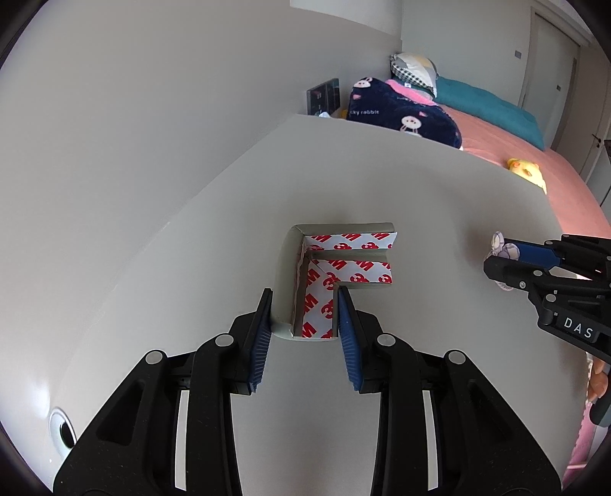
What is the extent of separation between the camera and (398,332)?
0.144m

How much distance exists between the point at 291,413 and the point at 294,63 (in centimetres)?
46.1

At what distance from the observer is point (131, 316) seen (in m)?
0.154

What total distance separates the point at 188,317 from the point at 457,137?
61.5 centimetres

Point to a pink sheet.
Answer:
[563,181]

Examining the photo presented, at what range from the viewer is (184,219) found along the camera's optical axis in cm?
22.5

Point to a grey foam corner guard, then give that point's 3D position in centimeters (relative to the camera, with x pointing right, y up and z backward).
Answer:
[328, 263], at (1.2, -1.0, -12.6)

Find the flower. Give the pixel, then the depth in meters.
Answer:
(502, 244), 0.135 meters

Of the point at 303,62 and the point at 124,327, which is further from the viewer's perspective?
the point at 303,62

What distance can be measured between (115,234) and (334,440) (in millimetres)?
235

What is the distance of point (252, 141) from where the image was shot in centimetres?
31.3

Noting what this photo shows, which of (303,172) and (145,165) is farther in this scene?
(303,172)

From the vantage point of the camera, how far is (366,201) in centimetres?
22.9

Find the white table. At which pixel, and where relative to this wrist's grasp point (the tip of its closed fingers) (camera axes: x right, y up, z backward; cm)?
(401,183), offset (10.8, 10.4, -11.6)

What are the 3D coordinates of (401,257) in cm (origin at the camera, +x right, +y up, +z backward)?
(7.8, -1.1, -18.3)

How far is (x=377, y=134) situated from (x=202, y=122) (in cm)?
25.7

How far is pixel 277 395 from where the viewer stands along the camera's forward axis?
0.399 feet

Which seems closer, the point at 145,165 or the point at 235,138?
the point at 145,165

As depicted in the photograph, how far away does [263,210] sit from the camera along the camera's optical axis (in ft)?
0.743

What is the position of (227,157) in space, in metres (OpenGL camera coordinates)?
(-0.103, 0.113, -0.278)

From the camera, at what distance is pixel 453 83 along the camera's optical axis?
1.232m
